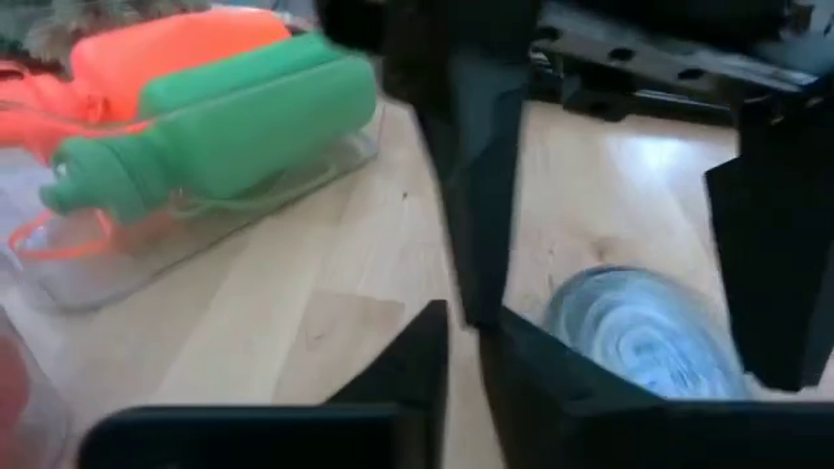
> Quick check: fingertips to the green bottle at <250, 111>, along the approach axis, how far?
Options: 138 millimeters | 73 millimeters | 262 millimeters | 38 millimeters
138 millimeters
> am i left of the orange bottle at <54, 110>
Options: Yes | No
No
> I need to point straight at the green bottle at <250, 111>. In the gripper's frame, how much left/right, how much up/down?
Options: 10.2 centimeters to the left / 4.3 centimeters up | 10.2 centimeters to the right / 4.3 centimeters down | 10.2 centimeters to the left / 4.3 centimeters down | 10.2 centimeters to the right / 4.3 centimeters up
10.2 centimeters to the left / 4.3 centimeters up
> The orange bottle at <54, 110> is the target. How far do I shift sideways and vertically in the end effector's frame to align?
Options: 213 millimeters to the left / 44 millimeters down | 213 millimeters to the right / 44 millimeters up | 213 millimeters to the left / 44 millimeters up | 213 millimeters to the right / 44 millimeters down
213 millimeters to the left / 44 millimeters up
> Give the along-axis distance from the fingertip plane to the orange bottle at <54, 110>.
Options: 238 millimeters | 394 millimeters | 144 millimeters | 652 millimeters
144 millimeters
